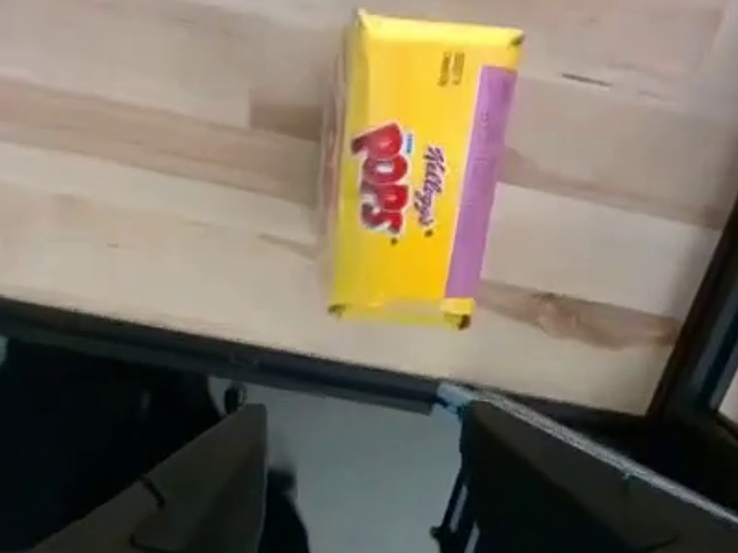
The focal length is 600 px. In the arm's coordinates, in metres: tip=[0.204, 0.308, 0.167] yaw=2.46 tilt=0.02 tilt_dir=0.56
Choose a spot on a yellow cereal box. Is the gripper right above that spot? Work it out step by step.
Yellow cereal box: at (418, 113)
Where the gripper would land: (364, 323)
Error right in the image ≈ 0.010 m
Error up in the image ≈ 0.052 m
Image right, in the arm's axes = (cos(yaw), sin(yaw)) = (cos(2.46), sin(2.46)) = (-0.777, 0.630)
Image up, in the arm's axes = (-sin(yaw), cos(yaw)) = (-0.630, -0.777)
Move = error right × image right + error up × image up = 0.010 × (-0.777, 0.630) + 0.052 × (-0.630, -0.777) = (-0.041, -0.034) m
Goal = tip + move = (0.204, 0.308) + (-0.041, -0.034) = (0.163, 0.274) m
Distance to move = √((-0.041)² + (-0.034)²) = 0.053 m
Lined up (within 0.02 m)? 0.053 ≥ 0.02, so no
